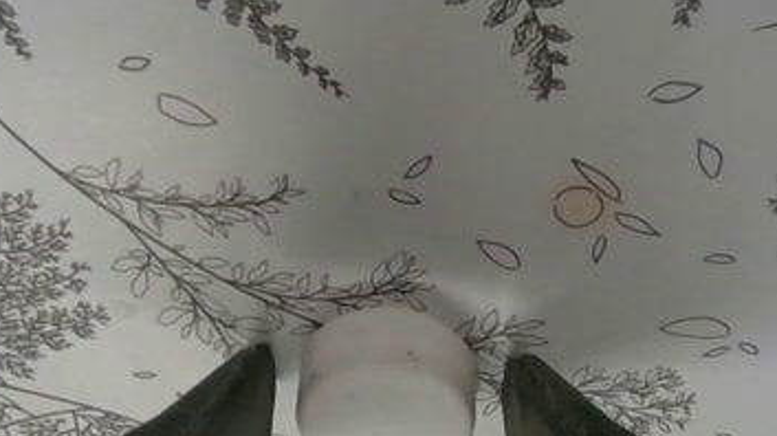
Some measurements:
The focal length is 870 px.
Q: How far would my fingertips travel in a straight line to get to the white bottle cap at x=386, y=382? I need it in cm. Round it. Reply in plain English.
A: From the fingertips, the distance to the white bottle cap at x=386, y=382 comes to 1 centimetre.
